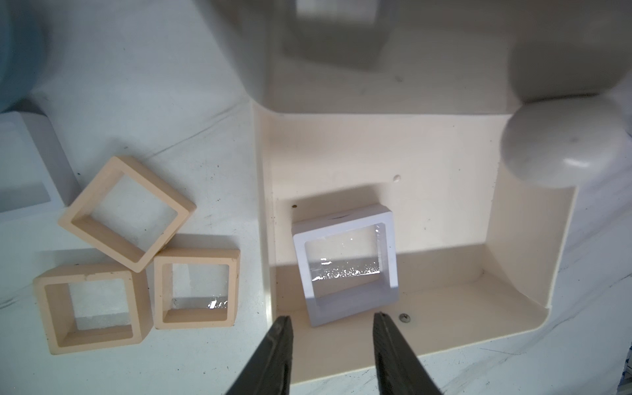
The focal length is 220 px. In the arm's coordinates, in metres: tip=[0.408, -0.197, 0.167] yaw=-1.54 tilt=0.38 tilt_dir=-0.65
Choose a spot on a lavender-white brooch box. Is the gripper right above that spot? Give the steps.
Lavender-white brooch box: at (352, 303)
Where the gripper would land: (300, 249)
Offset right in the image ≈ 0.045 m
Offset up in the image ≈ -0.054 m
Image right, in the arm's axes = (cos(yaw), sin(yaw)) = (cos(-1.54), sin(-1.54)) = (0.031, -1.000)
Image up, in the arm's axes = (-sin(yaw), cos(yaw)) = (1.000, 0.031)
Move = offset right × image right + offset up × image up = 0.045 × (0.031, -1.000) + (-0.054) × (1.000, 0.031) = (-0.053, -0.047) m
Target = tip + move = (0.408, -0.197) + (-0.053, -0.047) = (0.355, -0.244) m
Distance to move = √((-0.053)² + (-0.047)²) = 0.071 m
Lined up (within 0.02 m)? 0.071 ≥ 0.02, so no
